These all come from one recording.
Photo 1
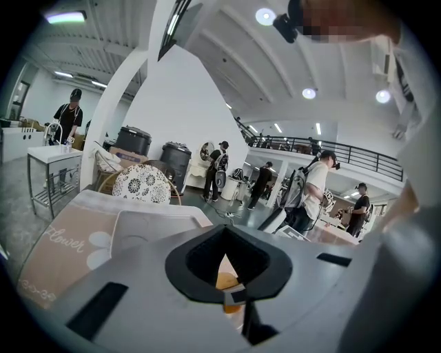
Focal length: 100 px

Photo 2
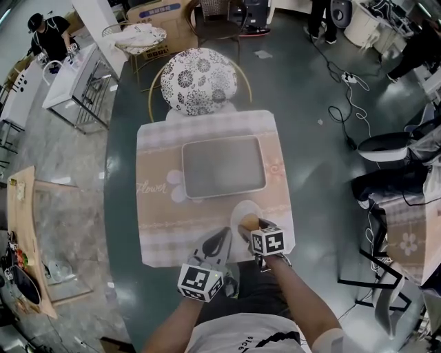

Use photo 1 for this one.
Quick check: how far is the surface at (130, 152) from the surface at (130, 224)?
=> Around 1.5 m.
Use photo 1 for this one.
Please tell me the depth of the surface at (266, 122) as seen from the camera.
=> Around 6.0 m.
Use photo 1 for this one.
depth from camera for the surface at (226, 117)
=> Around 2.9 m.
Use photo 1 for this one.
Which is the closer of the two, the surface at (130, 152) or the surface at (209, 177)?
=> The surface at (130, 152).
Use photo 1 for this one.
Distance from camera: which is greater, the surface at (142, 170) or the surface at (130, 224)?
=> The surface at (142, 170).
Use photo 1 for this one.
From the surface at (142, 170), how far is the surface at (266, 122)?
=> Around 7.3 m.
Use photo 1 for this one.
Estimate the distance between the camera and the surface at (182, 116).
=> Around 2.2 m.
